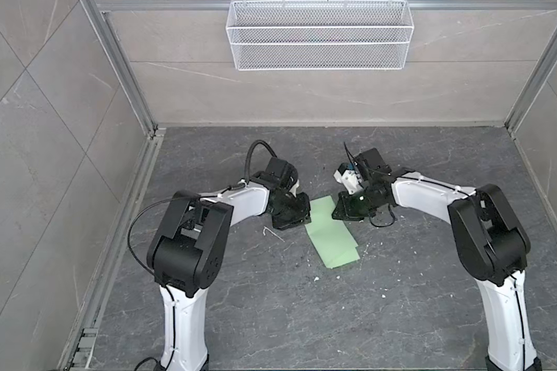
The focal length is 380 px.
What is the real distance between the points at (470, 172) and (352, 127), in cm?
38.1
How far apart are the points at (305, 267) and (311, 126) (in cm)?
48.4
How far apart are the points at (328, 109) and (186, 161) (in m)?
0.471
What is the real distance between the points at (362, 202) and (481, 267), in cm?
35.3
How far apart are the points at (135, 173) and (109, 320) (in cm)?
46.7
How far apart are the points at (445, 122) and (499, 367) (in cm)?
79.4
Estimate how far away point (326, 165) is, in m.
1.134
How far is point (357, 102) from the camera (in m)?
1.212
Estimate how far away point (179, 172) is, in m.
1.118
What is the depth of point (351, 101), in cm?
120.6
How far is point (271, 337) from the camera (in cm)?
82.1
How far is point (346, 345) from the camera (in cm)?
81.3
